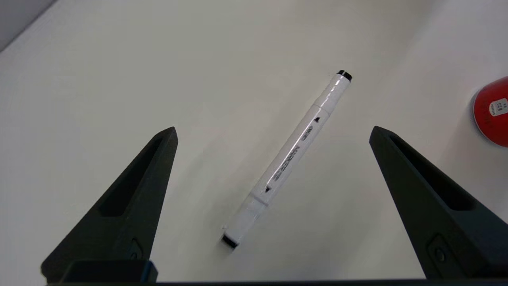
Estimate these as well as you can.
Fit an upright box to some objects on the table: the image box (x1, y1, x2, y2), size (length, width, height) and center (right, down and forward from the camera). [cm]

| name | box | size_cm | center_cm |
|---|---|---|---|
| white marker pen | [222, 70, 352, 248] | [15.5, 1.6, 1.7] | [2.6, 0.9, 19.3] |

